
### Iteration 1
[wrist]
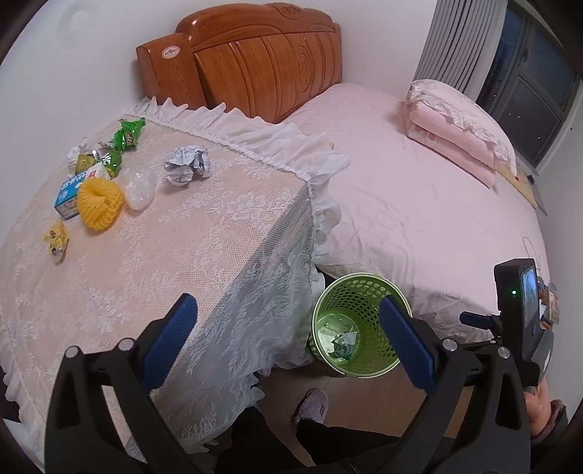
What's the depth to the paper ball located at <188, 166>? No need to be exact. Around 26 centimetres.
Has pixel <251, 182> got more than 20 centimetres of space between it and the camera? Yes.
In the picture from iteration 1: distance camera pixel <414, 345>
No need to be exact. Around 7 centimetres.
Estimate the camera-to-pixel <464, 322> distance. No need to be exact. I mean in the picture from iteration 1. Around 23 centimetres.

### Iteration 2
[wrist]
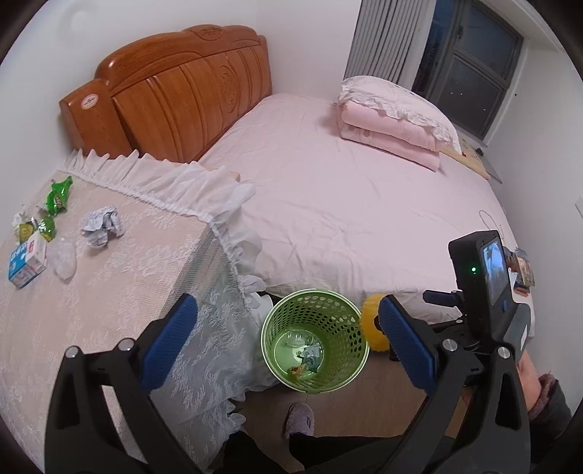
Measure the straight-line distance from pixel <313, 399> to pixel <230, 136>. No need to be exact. Around 132 centimetres.

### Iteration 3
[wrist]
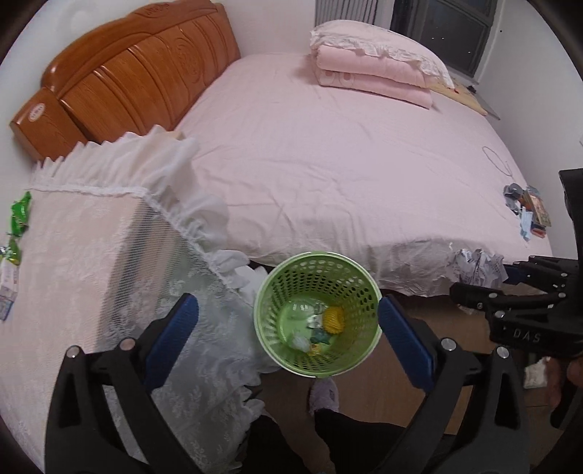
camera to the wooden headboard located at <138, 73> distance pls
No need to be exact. Around 48 centimetres.
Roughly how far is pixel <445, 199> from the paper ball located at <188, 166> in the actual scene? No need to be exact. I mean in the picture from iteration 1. Around 96 centimetres.
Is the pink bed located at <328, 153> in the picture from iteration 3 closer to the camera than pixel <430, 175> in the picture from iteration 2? Yes.
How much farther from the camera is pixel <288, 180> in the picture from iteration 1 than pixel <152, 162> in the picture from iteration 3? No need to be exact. 8 centimetres.
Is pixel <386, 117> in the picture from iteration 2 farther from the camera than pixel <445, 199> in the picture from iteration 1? Yes.
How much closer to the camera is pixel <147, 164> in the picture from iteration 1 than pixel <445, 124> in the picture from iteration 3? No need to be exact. 52 centimetres.
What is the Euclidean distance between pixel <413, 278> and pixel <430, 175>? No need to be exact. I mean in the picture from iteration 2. Around 77 centimetres.
